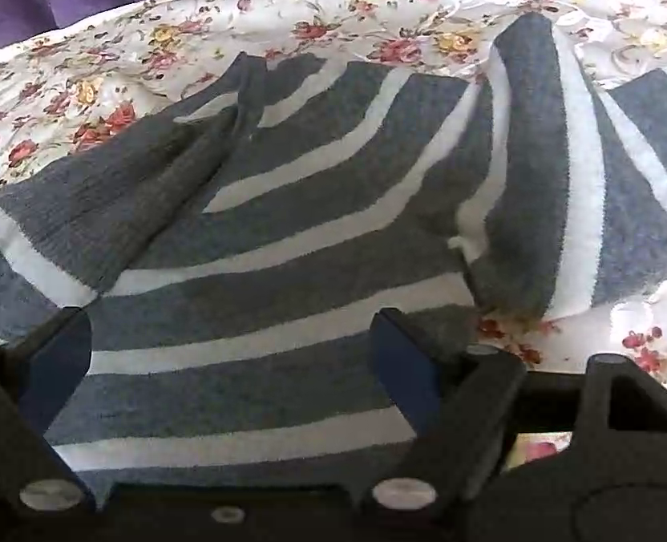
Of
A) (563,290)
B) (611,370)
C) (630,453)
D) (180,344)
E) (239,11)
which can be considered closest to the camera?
(630,453)

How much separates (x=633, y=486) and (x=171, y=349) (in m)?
0.167

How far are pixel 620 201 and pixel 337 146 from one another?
123mm

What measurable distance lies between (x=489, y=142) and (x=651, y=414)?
0.144 metres

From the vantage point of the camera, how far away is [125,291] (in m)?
0.221

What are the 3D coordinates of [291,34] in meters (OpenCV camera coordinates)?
(-0.023, -0.142, 0.340)

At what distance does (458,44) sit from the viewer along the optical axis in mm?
282

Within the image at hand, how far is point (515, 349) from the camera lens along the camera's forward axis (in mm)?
175

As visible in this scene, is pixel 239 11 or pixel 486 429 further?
pixel 239 11

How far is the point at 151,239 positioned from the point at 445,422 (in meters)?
0.185

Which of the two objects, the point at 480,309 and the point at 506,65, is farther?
the point at 506,65

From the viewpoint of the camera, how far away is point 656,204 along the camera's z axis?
173 millimetres

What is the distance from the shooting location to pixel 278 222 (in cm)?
22.8

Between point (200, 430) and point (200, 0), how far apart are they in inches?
13.04

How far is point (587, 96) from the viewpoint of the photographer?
185 millimetres

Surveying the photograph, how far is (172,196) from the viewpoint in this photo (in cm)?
24.5

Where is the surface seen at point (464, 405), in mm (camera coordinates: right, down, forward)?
(19, 19, 82)

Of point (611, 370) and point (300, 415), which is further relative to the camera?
point (300, 415)

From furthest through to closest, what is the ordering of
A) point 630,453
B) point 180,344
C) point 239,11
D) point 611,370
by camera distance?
point 239,11 → point 180,344 → point 611,370 → point 630,453

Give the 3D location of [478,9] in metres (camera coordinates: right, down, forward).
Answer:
(0.084, -0.139, 0.300)

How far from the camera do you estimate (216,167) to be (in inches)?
10.25

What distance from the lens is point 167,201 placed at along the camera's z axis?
0.798 ft
